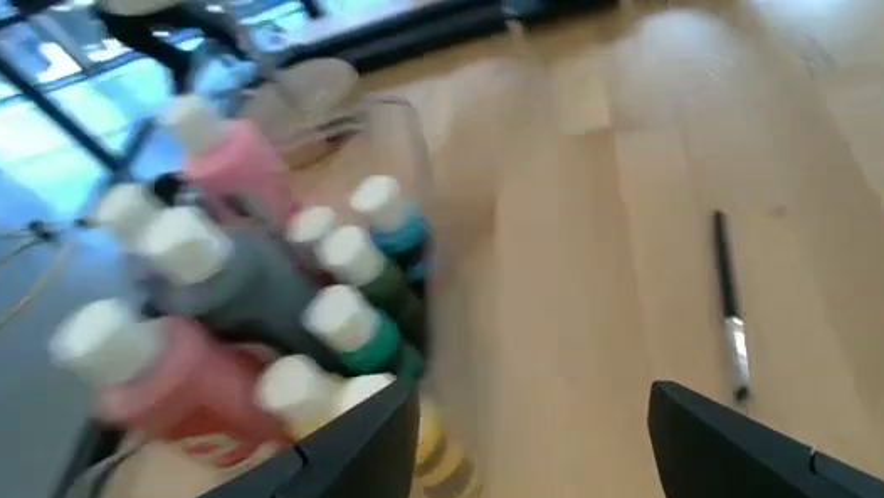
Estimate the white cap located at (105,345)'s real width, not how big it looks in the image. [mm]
About 36 millimetres.

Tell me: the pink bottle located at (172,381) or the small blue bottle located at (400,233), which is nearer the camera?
The pink bottle.

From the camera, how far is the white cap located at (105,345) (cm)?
About 20.2 centimetres.

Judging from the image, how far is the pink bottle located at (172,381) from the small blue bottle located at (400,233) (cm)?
About 14.3 centimetres.

